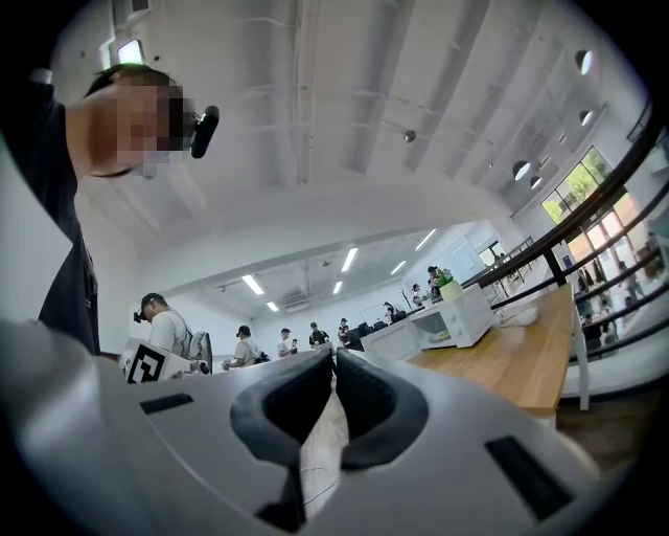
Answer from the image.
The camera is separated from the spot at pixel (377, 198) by 2.42 meters.
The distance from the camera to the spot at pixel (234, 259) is 1.68 meters.
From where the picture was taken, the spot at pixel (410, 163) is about 2.80 meters away.
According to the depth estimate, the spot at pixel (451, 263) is 4.51 meters from the camera.
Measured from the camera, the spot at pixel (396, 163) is 2.70 meters away.
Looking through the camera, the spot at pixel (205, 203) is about 1.86 meters away.
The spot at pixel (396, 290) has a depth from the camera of 5.15 meters.
